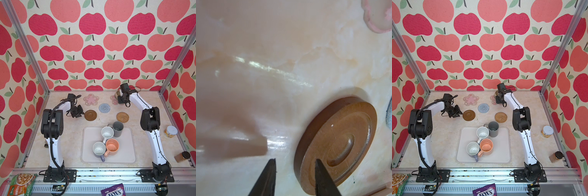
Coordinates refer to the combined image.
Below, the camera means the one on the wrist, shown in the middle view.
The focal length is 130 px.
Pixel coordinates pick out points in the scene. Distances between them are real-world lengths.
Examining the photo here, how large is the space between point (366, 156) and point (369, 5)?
198 millimetres

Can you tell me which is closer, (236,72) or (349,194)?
(236,72)

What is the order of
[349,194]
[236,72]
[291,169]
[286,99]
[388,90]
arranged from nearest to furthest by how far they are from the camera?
[236,72], [286,99], [291,169], [388,90], [349,194]

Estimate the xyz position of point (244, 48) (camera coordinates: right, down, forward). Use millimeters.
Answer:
(-26, -25, 69)

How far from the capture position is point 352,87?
0.13 metres

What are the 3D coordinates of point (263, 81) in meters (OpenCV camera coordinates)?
(-0.019, -0.010, 0.081)

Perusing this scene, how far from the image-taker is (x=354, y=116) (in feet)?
0.43

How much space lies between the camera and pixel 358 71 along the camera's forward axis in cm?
12.1

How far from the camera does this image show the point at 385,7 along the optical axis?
104mm

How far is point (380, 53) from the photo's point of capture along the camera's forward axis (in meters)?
0.13

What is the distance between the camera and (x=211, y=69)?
0.214 ft

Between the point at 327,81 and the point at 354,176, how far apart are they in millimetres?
183

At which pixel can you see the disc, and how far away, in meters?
[336,138], 0.131 meters

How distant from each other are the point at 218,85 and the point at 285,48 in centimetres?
4.3

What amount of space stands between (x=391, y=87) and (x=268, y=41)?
0.17 m

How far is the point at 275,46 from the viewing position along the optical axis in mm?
76

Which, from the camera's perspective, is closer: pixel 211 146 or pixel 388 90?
pixel 211 146

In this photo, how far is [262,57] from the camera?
0.07 metres
